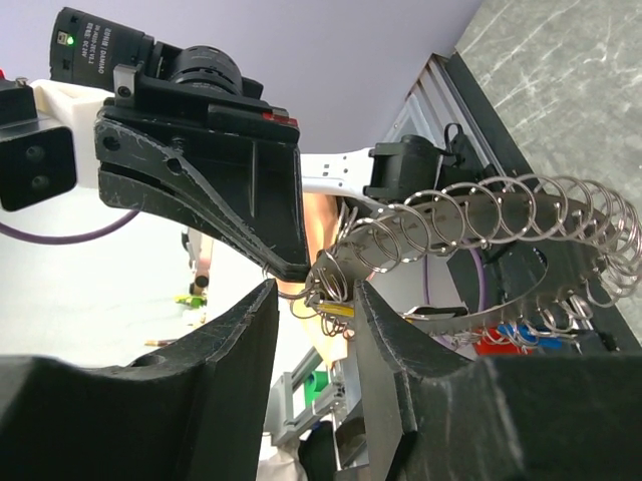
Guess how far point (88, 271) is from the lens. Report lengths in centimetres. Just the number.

254.1

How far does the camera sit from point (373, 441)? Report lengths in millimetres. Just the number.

87

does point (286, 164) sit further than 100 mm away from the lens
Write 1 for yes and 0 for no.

1

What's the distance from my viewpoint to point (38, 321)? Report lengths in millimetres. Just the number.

2325

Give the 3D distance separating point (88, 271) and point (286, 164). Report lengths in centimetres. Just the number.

279.7

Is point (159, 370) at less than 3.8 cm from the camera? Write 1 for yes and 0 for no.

0

